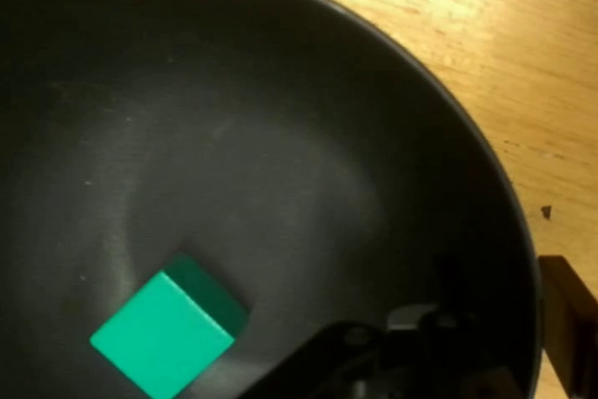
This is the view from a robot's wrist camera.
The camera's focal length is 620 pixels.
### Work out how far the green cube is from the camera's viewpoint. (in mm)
~185 mm

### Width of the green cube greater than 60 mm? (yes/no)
no

